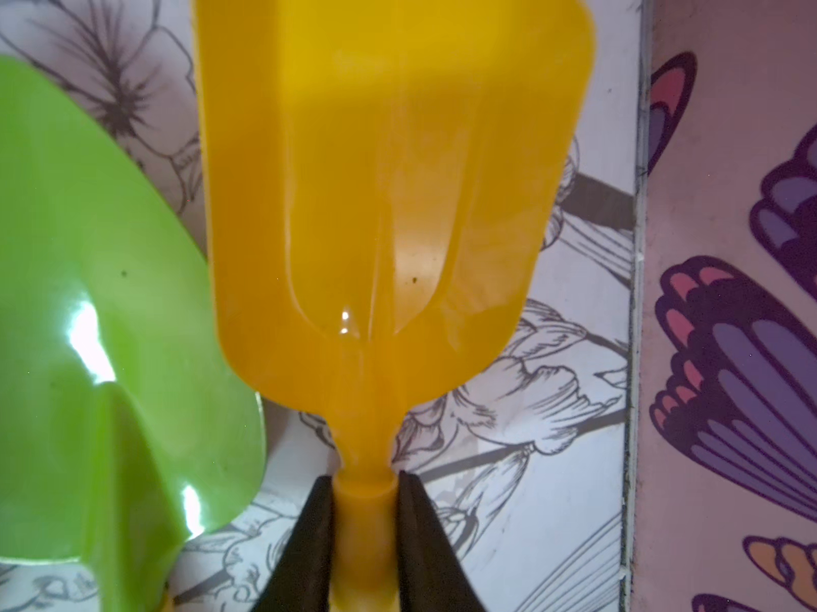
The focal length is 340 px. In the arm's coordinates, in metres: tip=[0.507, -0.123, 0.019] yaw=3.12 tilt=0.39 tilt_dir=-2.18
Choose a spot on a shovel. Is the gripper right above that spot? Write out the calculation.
Shovel: at (76, 440)
Spot straight below the gripper: (368, 496)
Offset right in the image ≈ -0.068 m
Offset up in the image ≈ 0.022 m
Image right, in the arm's axes = (cos(yaw), sin(yaw)) = (cos(3.12), sin(3.12)) = (-1.000, 0.022)
Image up, in the arm's axes = (-sin(yaw), cos(yaw)) = (-0.022, -1.000)
Move = offset right · image right + offset up · image up = -0.068 · (-1.000, 0.022) + 0.022 · (-0.022, -1.000) = (0.068, -0.023) m
New position = tip + move = (0.507, -0.123) + (0.068, -0.023) = (0.575, -0.146) m
Length of the move = √(0.068² + (-0.023)²) = 0.072 m
Lined up (within 0.02 m)? 0.072 ≥ 0.02, so no
